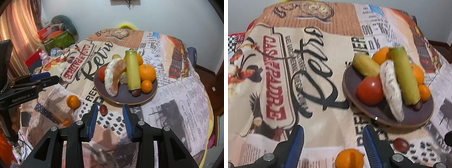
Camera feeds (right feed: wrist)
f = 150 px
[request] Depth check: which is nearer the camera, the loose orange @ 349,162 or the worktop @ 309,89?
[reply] That would be the loose orange.
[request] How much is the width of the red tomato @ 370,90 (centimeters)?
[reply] 4.5 cm wide.
